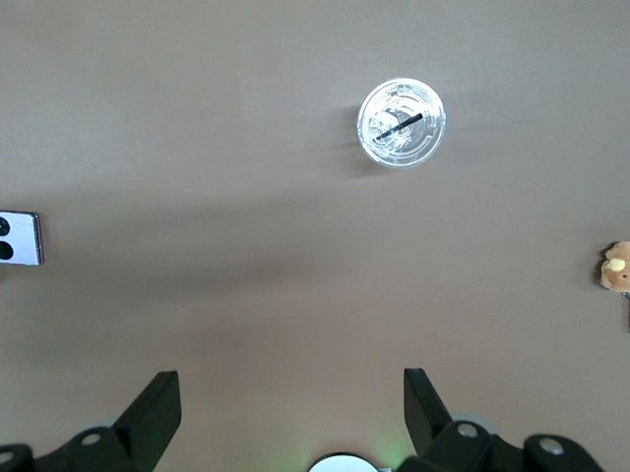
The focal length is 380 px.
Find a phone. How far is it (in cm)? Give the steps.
Pixel: (20, 239)
Edges: (21, 211), (21, 265)
Size in the image = 265 − 211 = 54 px
Real size ≈ 8.9 cm
Depth = focal length × real size / size in the image = 380 × 8.9 / 54 = 62.6 cm
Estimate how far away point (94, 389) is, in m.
0.687
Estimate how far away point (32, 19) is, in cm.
53.6
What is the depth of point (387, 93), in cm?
41.3
